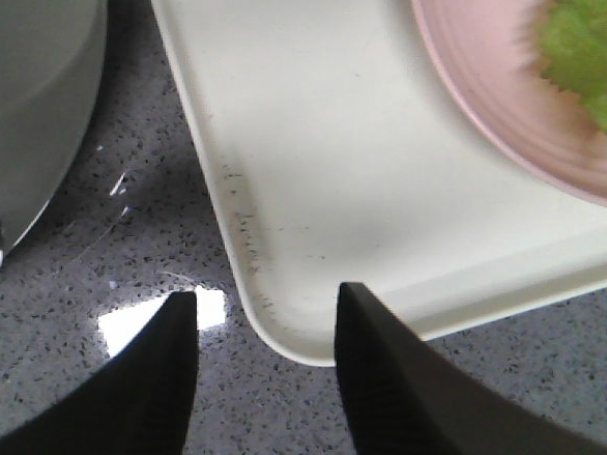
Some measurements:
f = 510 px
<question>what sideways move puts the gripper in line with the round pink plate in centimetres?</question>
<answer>right by 9 cm</answer>
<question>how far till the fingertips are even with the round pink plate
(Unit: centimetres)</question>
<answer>12 cm</answer>
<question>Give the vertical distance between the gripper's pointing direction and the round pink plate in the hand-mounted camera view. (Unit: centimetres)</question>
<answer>up by 6 cm</answer>
